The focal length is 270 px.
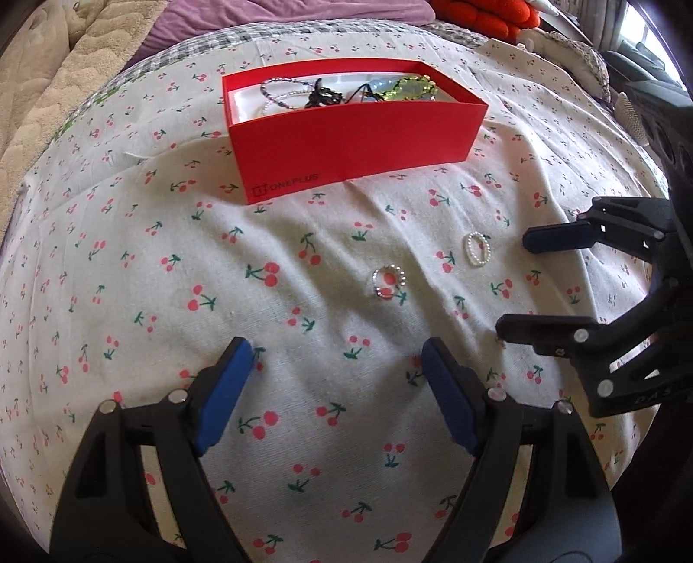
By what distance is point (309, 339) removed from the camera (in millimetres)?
118

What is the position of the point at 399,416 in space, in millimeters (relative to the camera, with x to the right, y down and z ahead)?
(28, 62, 101)

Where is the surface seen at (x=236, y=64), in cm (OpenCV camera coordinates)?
(-12.4, -26.3, 24.2)

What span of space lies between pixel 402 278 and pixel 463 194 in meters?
0.086

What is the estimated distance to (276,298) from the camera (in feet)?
0.413

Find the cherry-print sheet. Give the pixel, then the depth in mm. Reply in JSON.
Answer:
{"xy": [173, 303], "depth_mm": 118}

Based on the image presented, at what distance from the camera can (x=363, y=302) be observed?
12.8 cm

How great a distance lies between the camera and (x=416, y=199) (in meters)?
0.158

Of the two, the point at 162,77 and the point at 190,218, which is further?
the point at 162,77

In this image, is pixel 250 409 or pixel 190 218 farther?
pixel 190 218

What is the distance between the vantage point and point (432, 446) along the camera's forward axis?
3.64 inches

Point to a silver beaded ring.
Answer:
(387, 282)

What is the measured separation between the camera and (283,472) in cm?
8.4

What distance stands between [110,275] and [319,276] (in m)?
0.132

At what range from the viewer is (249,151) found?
12.4cm

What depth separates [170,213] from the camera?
0.141 meters

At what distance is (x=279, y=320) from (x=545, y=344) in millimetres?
127

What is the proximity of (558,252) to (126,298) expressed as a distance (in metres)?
0.269

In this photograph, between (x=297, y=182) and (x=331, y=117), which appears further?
(x=297, y=182)
